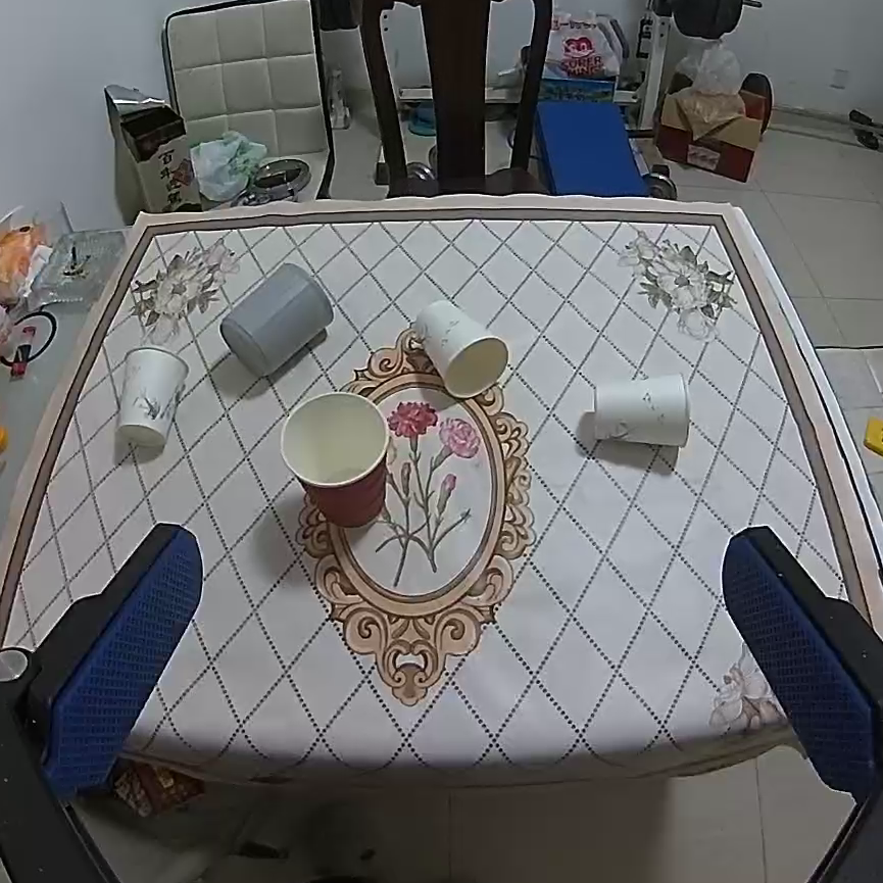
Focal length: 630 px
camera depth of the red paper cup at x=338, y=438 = 497 millimetres
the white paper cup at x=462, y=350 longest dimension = 104 millimetres
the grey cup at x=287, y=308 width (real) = 113 millimetres
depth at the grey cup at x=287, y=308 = 633 millimetres
